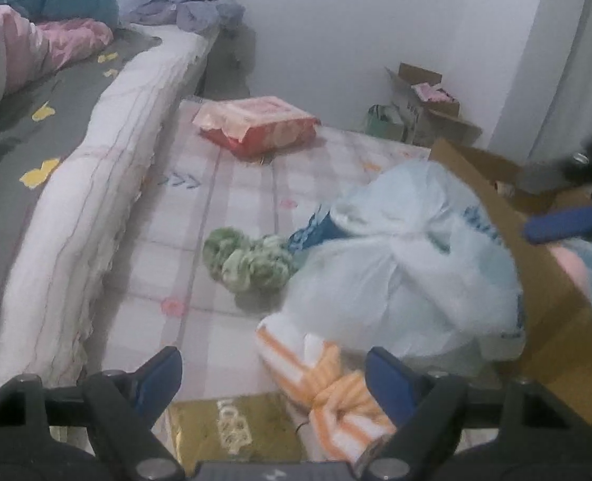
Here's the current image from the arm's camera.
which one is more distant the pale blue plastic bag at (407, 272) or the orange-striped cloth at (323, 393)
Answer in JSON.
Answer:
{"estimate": "pale blue plastic bag"}
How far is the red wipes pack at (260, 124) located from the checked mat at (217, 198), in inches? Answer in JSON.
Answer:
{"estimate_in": 6.0}
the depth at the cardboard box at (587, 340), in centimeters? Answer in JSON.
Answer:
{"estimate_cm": 23.3}
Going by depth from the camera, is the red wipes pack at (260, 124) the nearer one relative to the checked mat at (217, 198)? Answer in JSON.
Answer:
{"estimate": false}
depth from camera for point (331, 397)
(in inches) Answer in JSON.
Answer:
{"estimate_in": 9.1}
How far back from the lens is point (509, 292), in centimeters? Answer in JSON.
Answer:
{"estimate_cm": 27.0}
